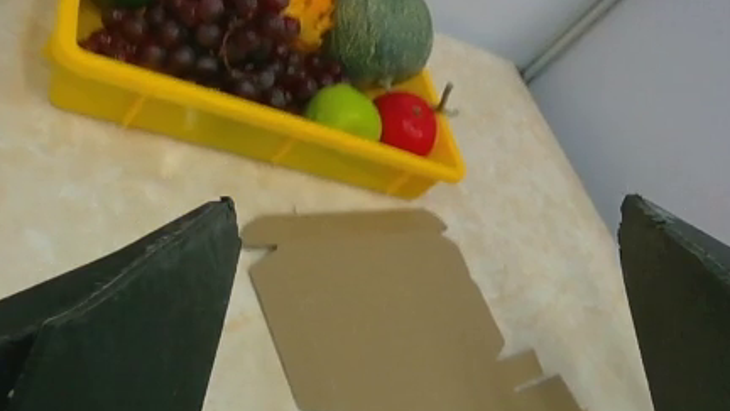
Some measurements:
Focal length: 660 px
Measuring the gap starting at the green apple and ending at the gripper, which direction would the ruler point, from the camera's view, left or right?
right
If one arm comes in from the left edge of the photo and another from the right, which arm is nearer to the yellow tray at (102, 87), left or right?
left
